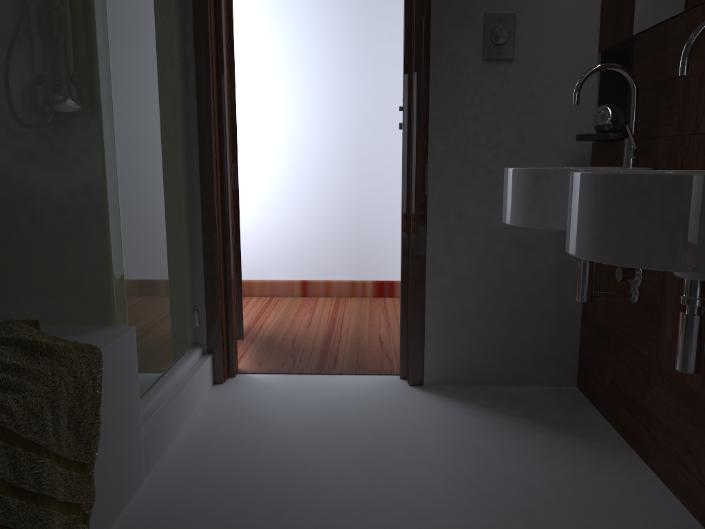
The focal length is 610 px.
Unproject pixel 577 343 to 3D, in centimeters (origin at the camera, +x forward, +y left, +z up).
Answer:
(239, -88, -31)

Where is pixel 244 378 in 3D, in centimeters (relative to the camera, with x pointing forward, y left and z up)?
(253, 45, -47)

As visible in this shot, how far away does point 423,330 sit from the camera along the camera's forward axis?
2402 mm

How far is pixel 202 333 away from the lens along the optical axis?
243 centimetres

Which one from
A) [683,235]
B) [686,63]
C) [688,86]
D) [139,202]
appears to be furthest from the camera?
[139,202]

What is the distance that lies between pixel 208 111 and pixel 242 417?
1130mm

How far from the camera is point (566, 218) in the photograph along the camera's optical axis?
166 centimetres

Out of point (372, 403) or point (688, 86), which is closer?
point (688, 86)

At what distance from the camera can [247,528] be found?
1.50 metres

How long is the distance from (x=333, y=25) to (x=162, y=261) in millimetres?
2295

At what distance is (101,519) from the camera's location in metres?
1.44

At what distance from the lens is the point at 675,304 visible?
164 centimetres

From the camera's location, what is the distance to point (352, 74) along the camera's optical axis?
378 cm

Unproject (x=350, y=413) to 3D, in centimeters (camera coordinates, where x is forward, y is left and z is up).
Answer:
(218, 1, -53)

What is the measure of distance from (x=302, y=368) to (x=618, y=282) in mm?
1315

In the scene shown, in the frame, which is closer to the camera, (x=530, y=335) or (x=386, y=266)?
(x=530, y=335)

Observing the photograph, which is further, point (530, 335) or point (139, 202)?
point (530, 335)

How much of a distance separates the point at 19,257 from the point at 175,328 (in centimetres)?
64

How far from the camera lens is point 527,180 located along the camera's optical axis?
1718 millimetres

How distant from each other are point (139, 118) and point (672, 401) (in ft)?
5.62

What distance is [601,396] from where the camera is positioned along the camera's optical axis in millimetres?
2164

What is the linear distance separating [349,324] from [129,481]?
1.83m

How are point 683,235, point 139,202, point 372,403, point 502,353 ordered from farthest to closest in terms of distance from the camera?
point 502,353, point 372,403, point 139,202, point 683,235
